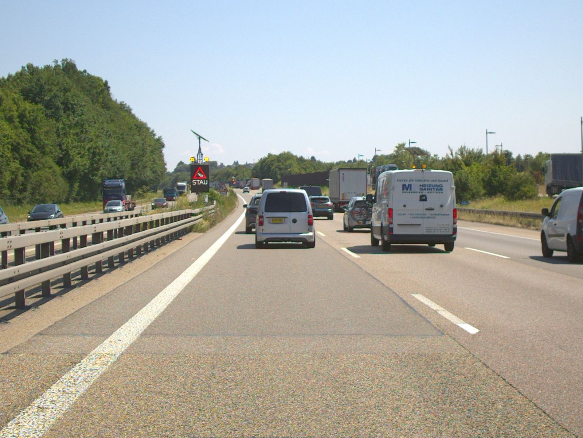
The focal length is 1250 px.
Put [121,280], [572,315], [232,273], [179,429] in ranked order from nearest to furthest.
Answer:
[179,429] < [572,315] < [121,280] < [232,273]

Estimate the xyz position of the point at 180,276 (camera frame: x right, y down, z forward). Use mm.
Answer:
(-2128, 1084, 23925)

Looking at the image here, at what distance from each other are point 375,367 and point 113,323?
4.71 meters

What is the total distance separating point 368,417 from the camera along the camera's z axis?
8741 millimetres

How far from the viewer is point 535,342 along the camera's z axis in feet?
43.7

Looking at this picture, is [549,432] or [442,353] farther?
[442,353]

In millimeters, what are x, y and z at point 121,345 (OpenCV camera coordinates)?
(-1742, 1290, 12799)

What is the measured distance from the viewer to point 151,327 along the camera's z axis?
14519 mm

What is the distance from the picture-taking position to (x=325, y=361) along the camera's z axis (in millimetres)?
11805

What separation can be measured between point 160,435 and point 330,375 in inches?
122

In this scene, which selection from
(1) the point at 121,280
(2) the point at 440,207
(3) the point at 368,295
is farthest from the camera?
(2) the point at 440,207

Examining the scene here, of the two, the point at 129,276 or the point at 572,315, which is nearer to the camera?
the point at 572,315

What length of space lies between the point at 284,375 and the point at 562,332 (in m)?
4.62

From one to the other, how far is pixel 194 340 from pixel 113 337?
3.06ft

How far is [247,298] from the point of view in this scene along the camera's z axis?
1890cm

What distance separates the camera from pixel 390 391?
33.1 ft

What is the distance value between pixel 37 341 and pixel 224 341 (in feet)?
6.48

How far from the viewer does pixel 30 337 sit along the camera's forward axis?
1363 centimetres

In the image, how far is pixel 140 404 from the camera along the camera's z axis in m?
9.32

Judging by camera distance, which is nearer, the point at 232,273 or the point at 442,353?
the point at 442,353

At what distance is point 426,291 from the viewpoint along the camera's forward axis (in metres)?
20.2

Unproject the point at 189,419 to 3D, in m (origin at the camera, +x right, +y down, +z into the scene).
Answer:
(-0.71, 1.37, 8.61)

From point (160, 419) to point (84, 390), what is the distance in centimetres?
145
